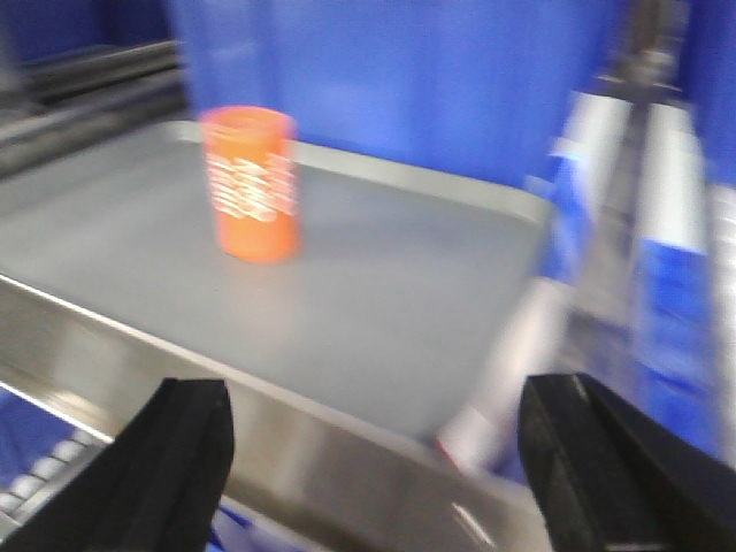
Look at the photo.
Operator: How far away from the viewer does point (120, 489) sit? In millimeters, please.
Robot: About 79 mm
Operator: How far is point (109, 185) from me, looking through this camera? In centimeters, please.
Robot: About 45.6 cm
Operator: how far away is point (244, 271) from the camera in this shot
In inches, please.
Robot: About 14.0 in
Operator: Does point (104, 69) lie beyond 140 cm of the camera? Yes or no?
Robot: No
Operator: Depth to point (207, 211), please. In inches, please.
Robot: About 16.6 in
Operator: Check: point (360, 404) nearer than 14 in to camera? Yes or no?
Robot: Yes
